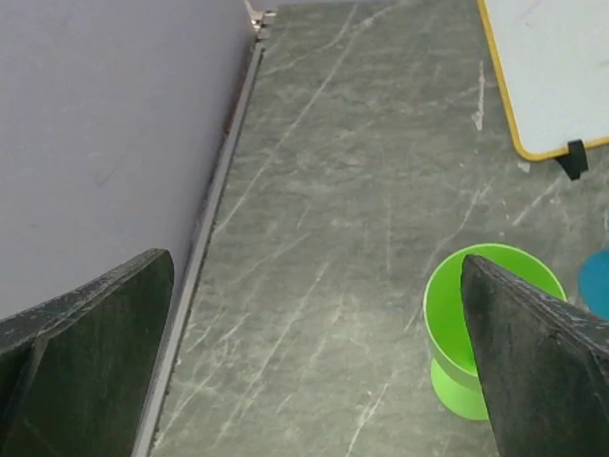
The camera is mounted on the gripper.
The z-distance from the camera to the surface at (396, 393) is 18 inches.
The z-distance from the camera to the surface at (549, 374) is 4 inches.
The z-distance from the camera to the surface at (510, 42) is 19 inches.
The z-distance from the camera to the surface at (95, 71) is 17 inches.
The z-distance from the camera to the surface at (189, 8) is 22 inches.
